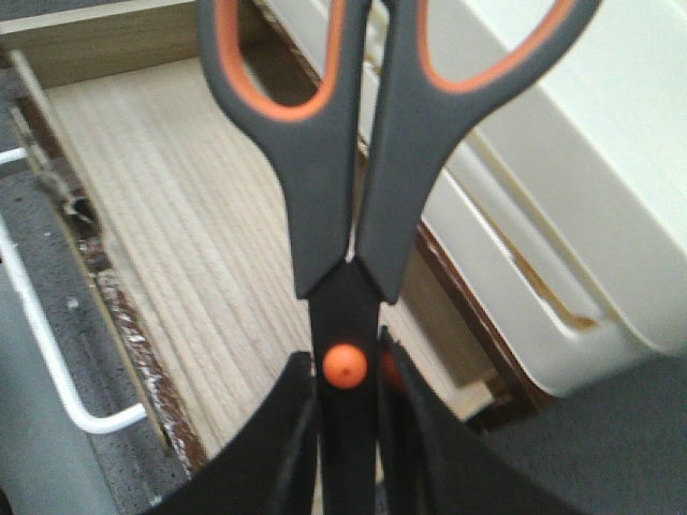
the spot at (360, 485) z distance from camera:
12 cm
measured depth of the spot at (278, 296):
33 cm
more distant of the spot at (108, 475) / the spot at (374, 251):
the spot at (108, 475)
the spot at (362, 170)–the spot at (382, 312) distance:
16 cm
